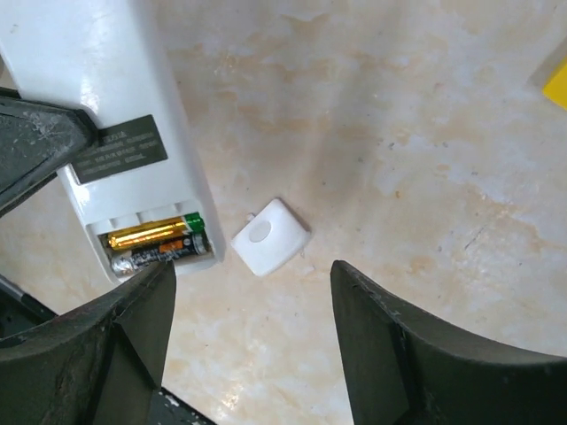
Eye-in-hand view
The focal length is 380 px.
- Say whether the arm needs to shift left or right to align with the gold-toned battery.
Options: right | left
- left
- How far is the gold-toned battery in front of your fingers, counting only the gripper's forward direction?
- 0.014m
